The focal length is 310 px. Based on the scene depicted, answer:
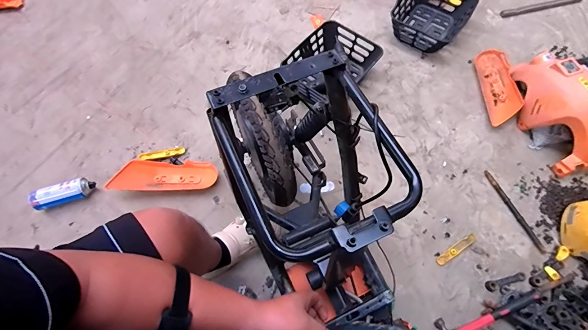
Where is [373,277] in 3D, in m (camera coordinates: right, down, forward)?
(0.177, 0.252, 0.696)

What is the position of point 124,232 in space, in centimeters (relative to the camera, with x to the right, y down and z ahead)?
(-26.3, 10.5, 48.4)

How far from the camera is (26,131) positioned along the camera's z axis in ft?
3.926

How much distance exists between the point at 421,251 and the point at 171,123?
1029 mm

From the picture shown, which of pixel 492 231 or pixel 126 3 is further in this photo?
pixel 126 3

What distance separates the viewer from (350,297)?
70.4 cm

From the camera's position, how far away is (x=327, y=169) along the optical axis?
3.723 feet

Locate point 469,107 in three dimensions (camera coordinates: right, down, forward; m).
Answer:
(0.719, -0.237, 1.274)

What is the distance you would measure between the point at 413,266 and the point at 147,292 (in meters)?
0.855

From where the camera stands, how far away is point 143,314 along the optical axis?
372 millimetres

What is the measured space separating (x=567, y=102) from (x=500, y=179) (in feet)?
1.067

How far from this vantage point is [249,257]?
3.256ft

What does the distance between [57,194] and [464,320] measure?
1348 mm

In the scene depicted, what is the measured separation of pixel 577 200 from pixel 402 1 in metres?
1.057

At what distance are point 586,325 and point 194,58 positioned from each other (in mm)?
1670

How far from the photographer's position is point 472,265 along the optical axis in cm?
101.4

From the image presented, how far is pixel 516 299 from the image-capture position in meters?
0.927

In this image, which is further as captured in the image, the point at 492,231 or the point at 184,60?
the point at 184,60

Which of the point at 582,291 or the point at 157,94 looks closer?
the point at 582,291

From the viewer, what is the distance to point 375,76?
134.9cm

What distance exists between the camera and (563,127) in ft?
3.679

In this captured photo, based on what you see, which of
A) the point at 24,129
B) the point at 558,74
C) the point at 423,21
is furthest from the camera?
the point at 423,21

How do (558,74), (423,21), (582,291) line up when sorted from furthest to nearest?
(423,21) > (558,74) > (582,291)
